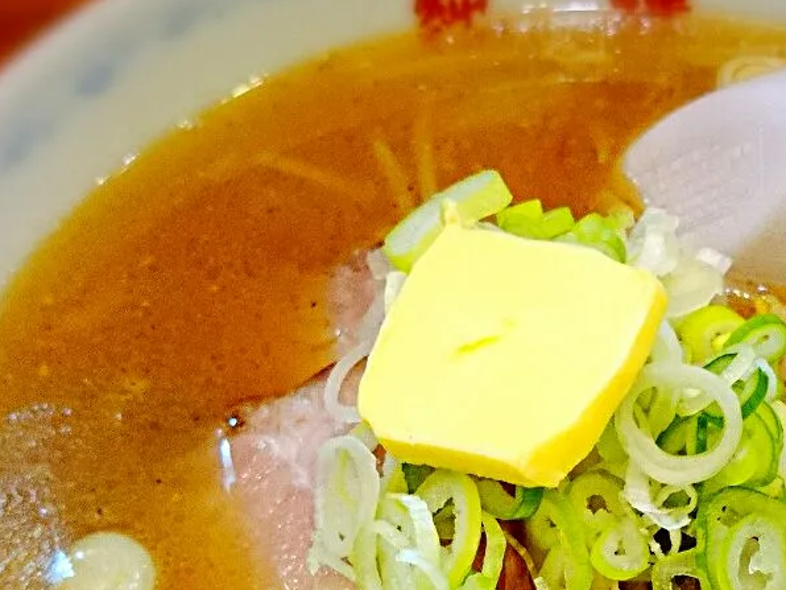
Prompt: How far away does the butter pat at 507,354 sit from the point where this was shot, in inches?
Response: Approximately 9.3 in.

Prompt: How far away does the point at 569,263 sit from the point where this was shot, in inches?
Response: Approximately 9.5 in.

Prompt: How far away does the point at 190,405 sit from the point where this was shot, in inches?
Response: Approximately 10.6 in.

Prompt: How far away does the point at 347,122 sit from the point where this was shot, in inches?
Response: Approximately 11.7 in.

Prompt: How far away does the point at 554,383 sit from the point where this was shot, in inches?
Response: Approximately 9.2 in.

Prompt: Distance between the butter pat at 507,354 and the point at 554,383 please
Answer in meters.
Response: Approximately 0.008 m.

